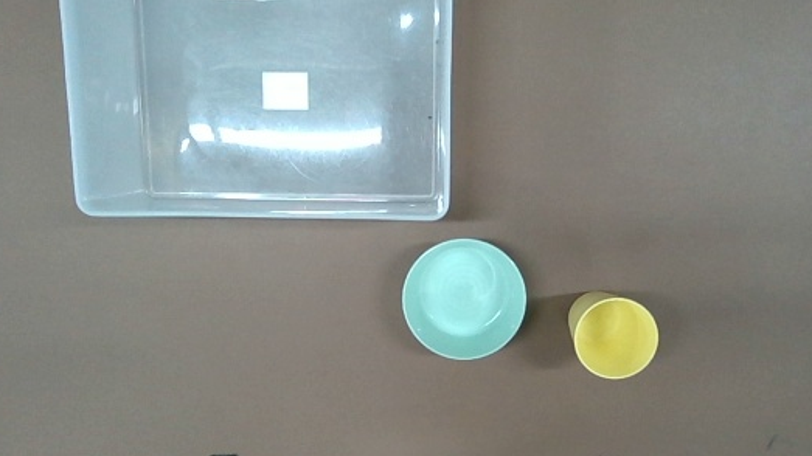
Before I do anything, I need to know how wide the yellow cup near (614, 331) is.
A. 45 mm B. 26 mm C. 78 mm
C
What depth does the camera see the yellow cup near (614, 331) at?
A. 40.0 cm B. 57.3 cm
B
